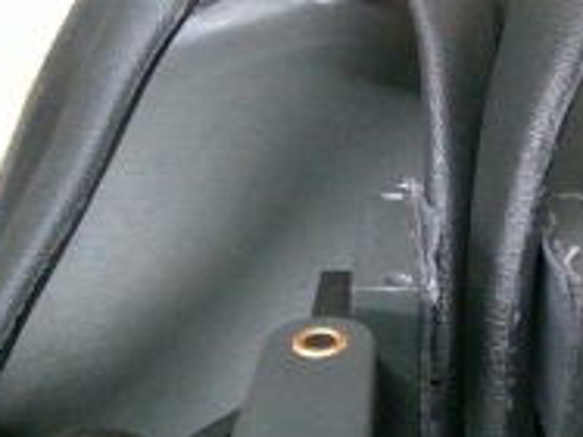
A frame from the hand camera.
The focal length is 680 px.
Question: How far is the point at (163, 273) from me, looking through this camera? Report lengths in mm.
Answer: About 186 mm.

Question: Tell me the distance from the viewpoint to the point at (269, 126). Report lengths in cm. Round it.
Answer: Maybe 19 cm.

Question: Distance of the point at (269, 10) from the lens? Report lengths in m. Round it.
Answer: Maybe 0.20 m.

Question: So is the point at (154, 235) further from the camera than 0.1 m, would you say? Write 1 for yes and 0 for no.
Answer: 1

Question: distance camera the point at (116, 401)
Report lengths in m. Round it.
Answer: Maybe 0.18 m.

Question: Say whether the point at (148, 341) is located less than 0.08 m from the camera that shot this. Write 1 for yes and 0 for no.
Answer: 0

